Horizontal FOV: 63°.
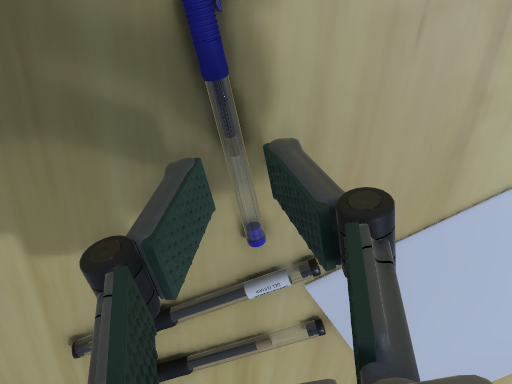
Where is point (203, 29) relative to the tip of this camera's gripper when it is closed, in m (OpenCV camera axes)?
(-0.012, -0.057, -0.009)

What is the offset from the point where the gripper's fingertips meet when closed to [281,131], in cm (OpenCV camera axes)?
(1.8, -2.5, 2.6)

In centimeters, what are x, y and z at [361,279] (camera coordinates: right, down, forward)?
(2.3, 1.9, 9.3)

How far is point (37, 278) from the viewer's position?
0.721 feet

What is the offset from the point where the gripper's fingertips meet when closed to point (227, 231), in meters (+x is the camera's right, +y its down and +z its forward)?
(-0.008, 0.021, 0.053)

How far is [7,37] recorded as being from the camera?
0.514ft

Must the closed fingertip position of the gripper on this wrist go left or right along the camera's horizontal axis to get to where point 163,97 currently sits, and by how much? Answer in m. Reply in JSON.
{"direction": "left", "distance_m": 0.031}

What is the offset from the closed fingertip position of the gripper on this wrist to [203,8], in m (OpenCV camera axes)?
(-0.012, -0.062, -0.013)

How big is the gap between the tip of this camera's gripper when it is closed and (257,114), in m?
0.039

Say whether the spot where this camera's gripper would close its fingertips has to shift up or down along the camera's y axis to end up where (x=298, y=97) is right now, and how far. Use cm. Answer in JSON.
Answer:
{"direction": "up", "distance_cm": 3.8}

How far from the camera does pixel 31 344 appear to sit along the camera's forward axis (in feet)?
0.808

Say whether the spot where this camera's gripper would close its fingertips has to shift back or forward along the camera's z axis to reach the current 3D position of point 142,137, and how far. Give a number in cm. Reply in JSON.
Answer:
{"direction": "forward", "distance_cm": 2.3}

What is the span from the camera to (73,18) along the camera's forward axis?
15.5cm

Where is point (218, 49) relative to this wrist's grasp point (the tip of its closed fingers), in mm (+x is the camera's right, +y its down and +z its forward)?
(-7, -51, -4)

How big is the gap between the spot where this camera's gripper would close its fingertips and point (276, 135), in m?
0.039

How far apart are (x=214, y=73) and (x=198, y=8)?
0.023m

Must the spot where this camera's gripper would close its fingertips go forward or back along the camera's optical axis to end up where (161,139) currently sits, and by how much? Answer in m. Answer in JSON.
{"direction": "forward", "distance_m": 0.024}

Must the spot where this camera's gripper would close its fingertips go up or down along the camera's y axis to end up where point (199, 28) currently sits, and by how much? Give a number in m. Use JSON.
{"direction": "up", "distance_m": 0.057}
